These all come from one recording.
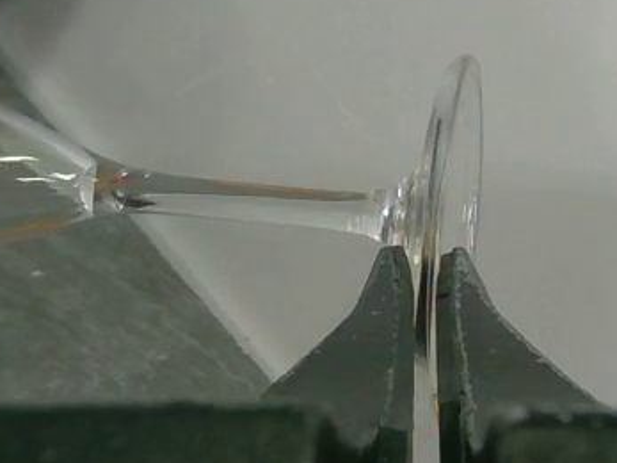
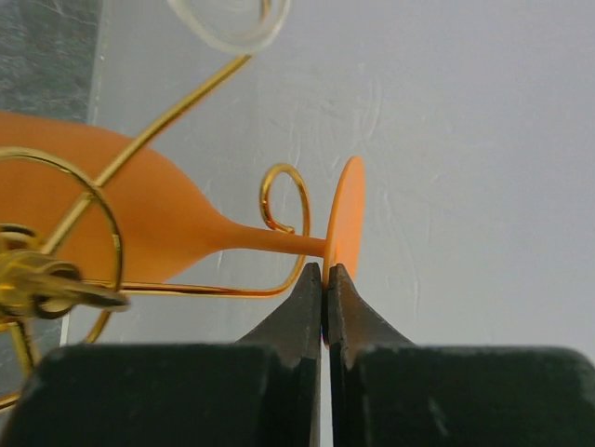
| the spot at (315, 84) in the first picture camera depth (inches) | 27 |
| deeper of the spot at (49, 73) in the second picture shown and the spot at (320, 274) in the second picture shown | spot at (49, 73) in the second picture shown |
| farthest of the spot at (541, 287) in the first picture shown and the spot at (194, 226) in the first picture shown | spot at (194, 226) in the first picture shown |
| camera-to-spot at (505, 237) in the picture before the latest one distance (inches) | 26 |
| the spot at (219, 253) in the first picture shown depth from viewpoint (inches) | 31 |
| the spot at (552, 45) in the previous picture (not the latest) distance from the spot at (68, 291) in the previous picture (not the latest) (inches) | 18 |
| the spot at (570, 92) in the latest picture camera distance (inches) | 13 |
